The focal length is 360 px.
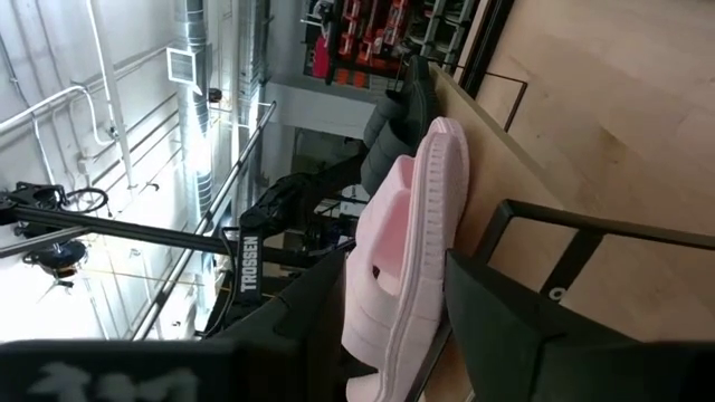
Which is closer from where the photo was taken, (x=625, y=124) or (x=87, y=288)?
(x=625, y=124)

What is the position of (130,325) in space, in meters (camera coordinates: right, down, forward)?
(-2.419, 1.280, 3.799)

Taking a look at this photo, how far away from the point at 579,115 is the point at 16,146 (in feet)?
10.872

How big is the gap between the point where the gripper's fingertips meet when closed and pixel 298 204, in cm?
51.5

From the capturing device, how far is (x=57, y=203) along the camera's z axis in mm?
2535

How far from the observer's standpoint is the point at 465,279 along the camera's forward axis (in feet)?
0.288

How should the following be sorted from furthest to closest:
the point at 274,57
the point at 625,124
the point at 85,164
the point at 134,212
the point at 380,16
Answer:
the point at 274,57 → the point at 134,212 → the point at 85,164 → the point at 380,16 → the point at 625,124

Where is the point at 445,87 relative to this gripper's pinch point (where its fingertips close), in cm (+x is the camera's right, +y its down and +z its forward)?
(7.2, -13.1, 23.8)

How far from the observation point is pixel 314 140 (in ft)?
16.907

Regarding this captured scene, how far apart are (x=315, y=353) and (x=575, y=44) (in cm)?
49.1

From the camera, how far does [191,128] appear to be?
4.457m

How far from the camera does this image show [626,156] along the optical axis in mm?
319

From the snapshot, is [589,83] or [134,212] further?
[134,212]

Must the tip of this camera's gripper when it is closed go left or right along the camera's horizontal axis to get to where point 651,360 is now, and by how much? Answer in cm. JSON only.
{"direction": "right", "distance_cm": 2.1}

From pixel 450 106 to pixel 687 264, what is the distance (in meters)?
0.207

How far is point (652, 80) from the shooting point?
0.998 ft

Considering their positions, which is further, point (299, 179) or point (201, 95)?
point (201, 95)

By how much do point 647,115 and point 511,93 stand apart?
28.8 cm

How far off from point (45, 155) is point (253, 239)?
3.100 m

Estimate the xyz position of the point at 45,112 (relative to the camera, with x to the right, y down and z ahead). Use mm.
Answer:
(-2293, -676, 2624)

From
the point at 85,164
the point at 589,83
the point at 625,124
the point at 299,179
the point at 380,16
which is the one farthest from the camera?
the point at 85,164

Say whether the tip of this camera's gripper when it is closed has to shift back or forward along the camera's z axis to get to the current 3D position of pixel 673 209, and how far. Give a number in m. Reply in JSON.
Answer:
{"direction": "forward", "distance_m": 0.157}

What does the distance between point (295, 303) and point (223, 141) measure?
17.588ft

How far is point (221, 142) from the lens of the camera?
16.403 feet

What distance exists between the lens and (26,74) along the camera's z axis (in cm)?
242.7

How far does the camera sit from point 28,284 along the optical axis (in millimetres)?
2739

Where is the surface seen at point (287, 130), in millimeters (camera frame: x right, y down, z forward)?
(-1006, -1054, 5128)
